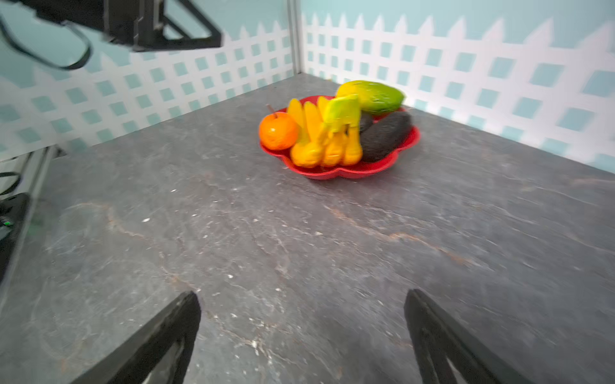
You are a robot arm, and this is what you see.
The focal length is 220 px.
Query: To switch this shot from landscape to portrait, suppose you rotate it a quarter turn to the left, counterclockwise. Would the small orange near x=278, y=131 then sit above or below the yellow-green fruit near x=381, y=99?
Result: below
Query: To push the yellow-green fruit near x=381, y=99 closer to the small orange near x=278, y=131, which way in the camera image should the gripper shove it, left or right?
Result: left
